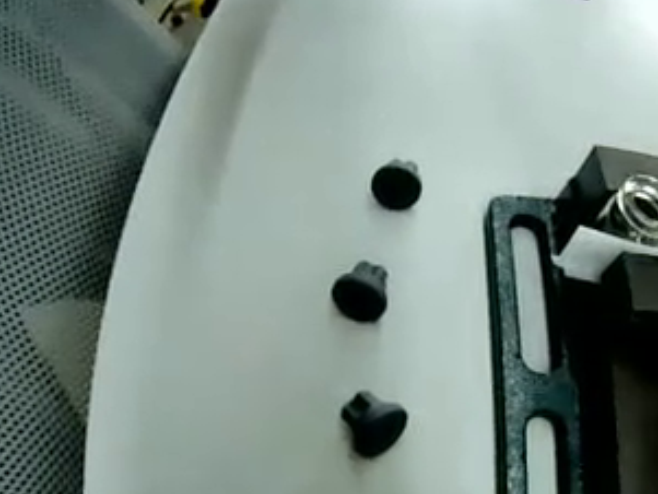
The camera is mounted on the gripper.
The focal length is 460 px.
What's the distance to the spot at column 508, row 412 from the camera position? Measure in centimeters. -> It's roughly 12.7 cm from the lens.
Which has more distance from the camera: the spot at column 66, row 184 or the spot at column 429, row 431? -> It would be the spot at column 66, row 184.
Could you work out the distance between the spot at column 429, row 431 and the spot at column 514, row 31? Measure in centimeters. -> Best guess: 22.5 cm.
How far is the spot at column 366, row 457 away from the spot at column 508, row 412? Measure in centimeters. -> ~4.7 cm
am i right that the spot at column 287, row 394 is further from camera than the spot at column 99, row 283
(Y/N) -> N
